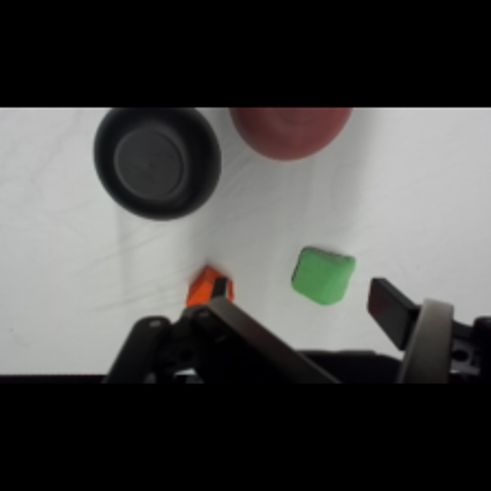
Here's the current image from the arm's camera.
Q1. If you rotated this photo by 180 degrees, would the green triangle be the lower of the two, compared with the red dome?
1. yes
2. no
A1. 2

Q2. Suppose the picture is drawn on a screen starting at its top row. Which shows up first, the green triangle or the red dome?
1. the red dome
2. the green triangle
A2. 1

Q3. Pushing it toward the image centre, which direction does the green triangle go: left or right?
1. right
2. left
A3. 2

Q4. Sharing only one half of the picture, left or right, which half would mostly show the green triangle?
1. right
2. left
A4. 1

